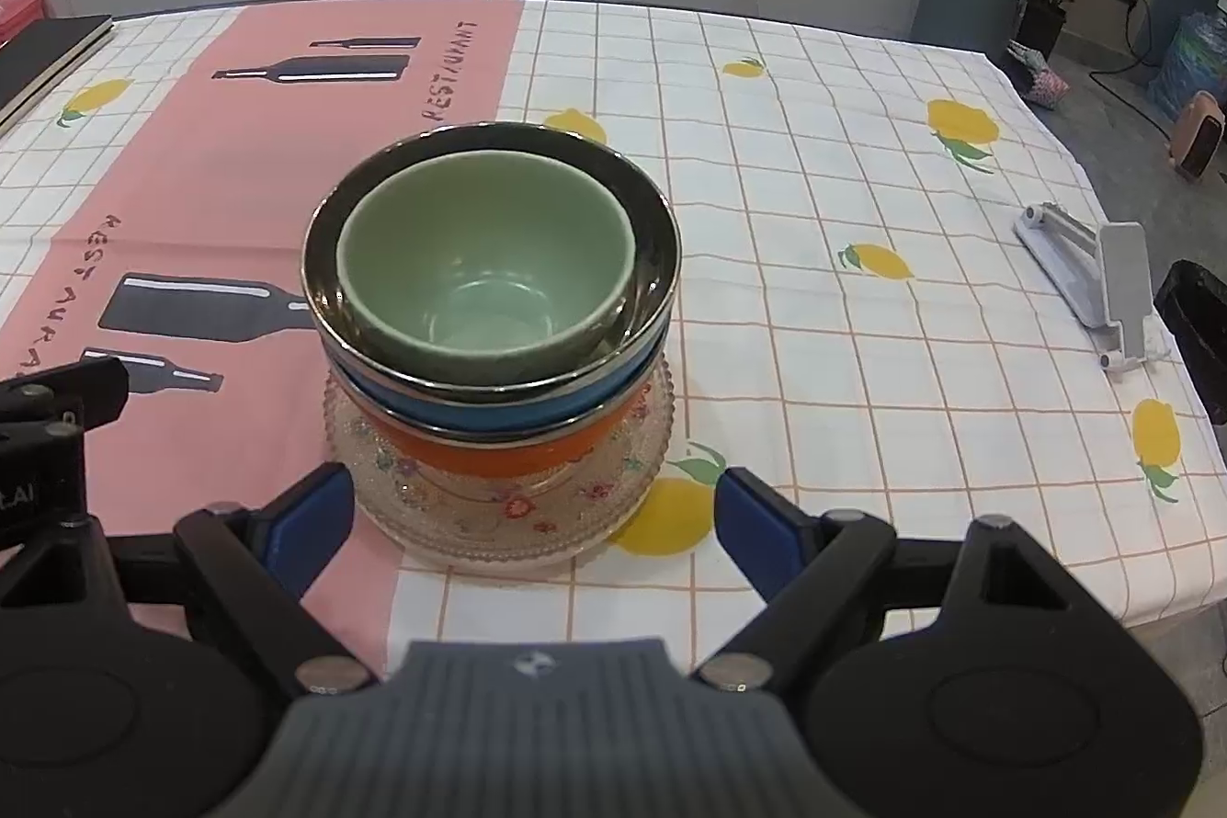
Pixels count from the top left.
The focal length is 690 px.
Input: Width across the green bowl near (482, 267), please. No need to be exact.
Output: Around 10 centimeters
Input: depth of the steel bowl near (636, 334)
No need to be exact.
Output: Around 21 centimeters
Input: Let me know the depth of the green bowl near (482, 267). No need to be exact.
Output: Around 27 centimeters
